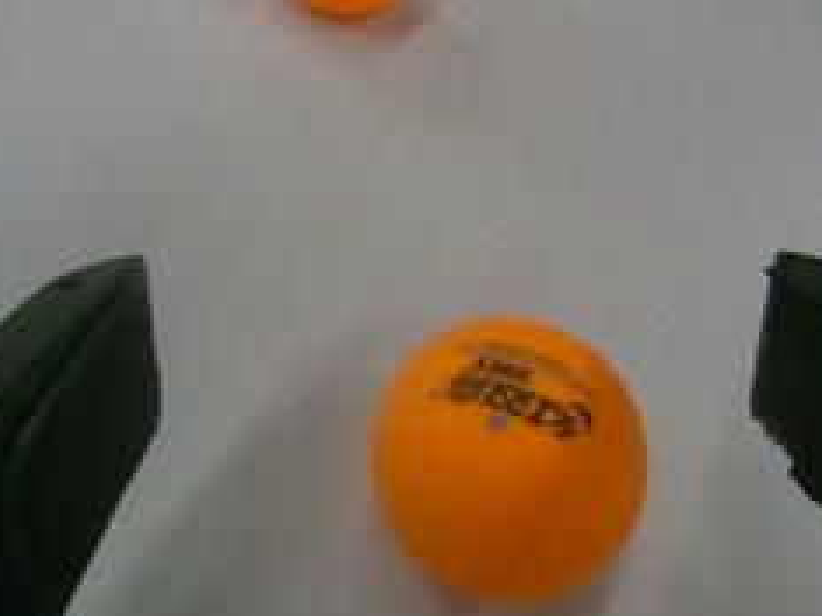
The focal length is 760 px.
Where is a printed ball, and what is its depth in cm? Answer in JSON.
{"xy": [508, 460], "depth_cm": 9.4}
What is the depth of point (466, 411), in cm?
9.6
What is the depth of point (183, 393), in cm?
13.2
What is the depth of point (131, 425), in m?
0.087
